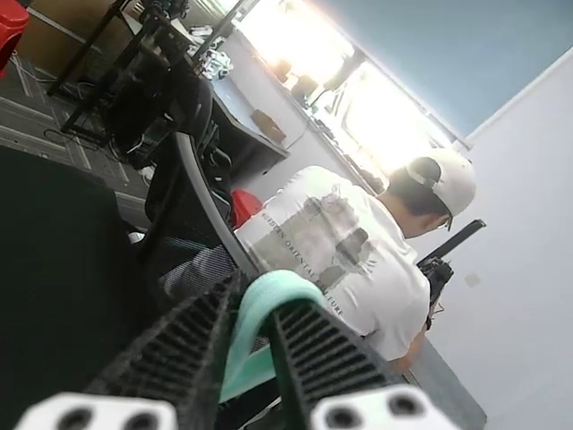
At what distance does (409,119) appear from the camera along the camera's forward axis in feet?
7.21

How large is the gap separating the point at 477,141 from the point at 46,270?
1.96m

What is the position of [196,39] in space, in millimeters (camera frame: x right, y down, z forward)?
(-431, -875, 2091)

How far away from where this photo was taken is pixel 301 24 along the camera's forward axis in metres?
2.62

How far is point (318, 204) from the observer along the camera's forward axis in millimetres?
792

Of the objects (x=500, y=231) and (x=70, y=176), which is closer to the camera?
(x=70, y=176)

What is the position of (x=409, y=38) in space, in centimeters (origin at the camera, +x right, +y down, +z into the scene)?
(70.9, -94.9, 224.5)

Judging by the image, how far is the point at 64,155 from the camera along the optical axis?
1.87 m

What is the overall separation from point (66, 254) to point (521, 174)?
1916 millimetres

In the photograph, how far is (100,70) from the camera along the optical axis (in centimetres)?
224.3

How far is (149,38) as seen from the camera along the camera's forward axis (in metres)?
1.97

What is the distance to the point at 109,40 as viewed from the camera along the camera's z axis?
2.21 meters

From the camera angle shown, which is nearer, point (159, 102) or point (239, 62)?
point (159, 102)

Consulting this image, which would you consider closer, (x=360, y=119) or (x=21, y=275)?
(x=21, y=275)

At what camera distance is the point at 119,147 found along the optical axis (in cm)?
221.3

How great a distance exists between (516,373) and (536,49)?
1.48 metres

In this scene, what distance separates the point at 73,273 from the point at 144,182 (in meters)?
1.68

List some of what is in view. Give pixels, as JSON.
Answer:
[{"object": "mint-green band", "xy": [269, 300]}]
